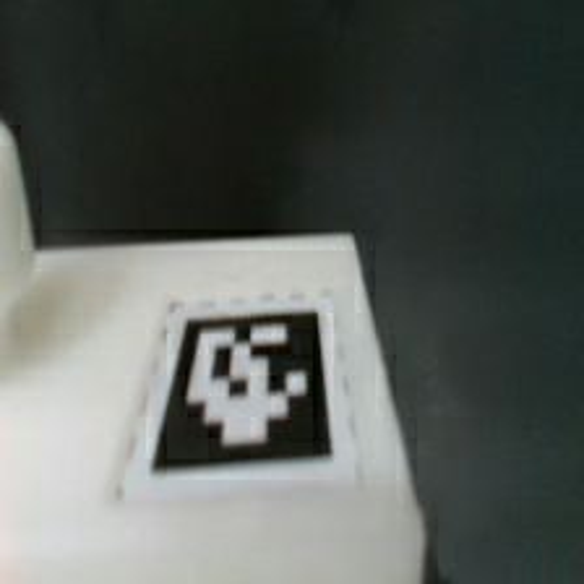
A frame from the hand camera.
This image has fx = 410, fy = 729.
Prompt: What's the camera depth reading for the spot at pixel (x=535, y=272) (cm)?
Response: 13.6 cm

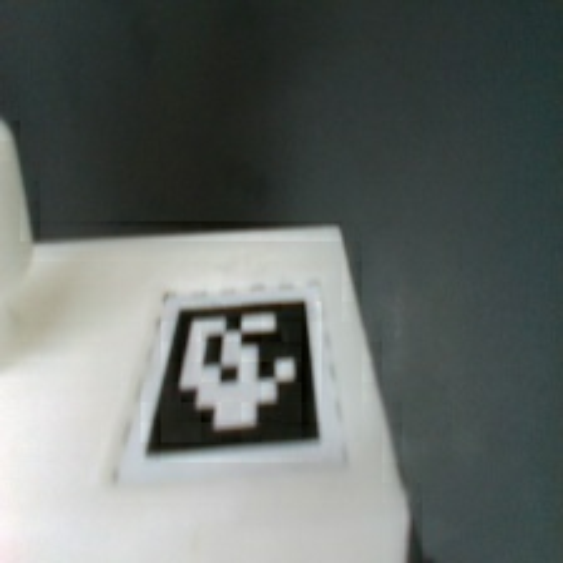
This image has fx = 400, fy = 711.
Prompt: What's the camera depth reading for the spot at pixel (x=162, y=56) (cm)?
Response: 12.3 cm

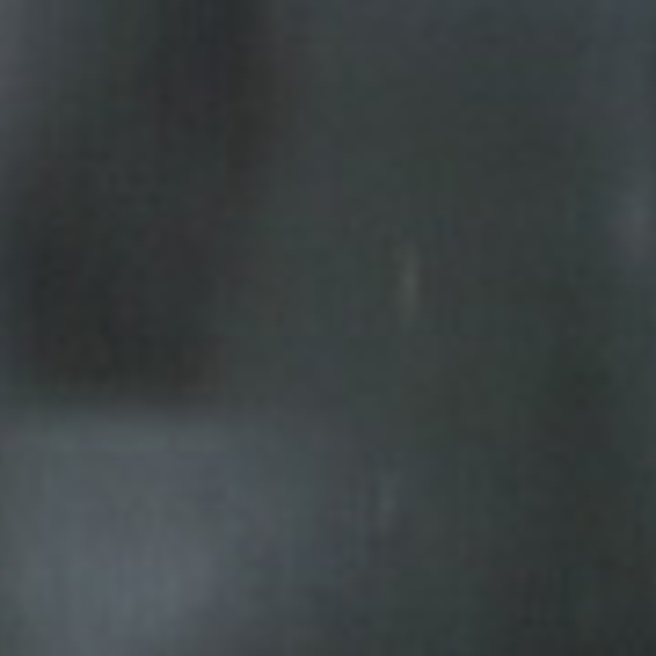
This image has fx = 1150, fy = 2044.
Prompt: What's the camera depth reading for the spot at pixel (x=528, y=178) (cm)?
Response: 9.1 cm

